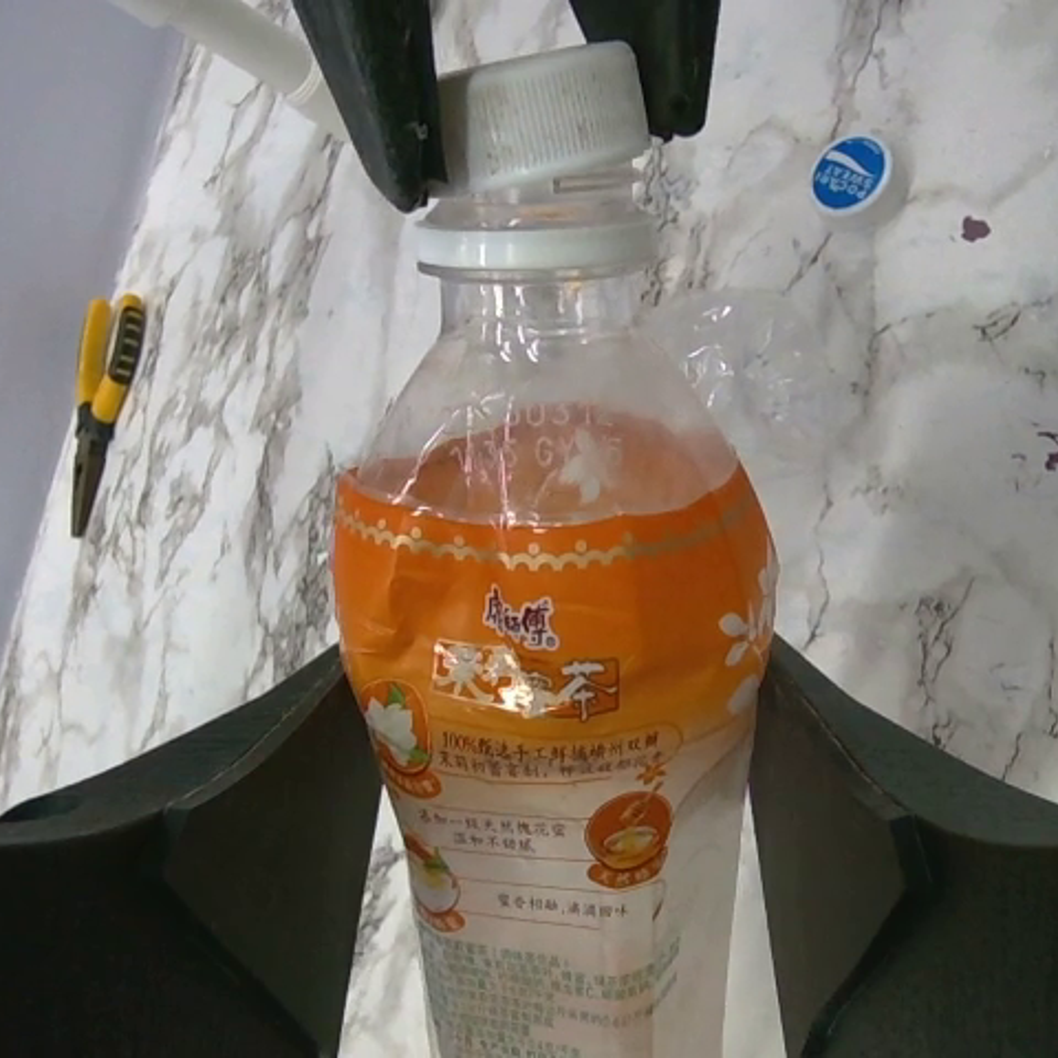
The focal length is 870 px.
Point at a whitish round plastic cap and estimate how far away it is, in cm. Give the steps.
Location: (856, 177)
Endpoints: (812, 181), (907, 181)
Apparent size = 907 - 812 = 95 px
True size ~ 3.1 cm
Distance = focal length * true size / apparent size = 870 * 3.1 / 95 = 28.4 cm
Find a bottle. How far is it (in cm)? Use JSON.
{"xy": [558, 560], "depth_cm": 10.1}
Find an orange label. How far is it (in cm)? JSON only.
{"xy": [552, 677], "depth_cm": 10.2}
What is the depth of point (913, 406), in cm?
27.6
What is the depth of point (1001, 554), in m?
0.255
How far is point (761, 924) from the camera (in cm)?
28.0
